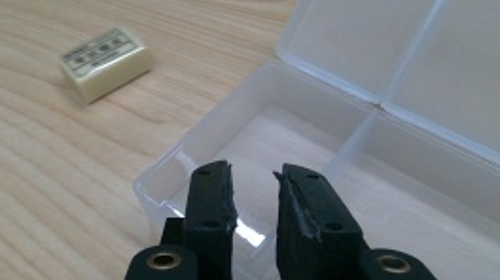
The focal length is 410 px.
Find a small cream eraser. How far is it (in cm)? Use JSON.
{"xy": [110, 57], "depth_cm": 16.8}
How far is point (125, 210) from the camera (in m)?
0.142
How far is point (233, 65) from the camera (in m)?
0.179
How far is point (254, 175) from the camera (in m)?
0.143
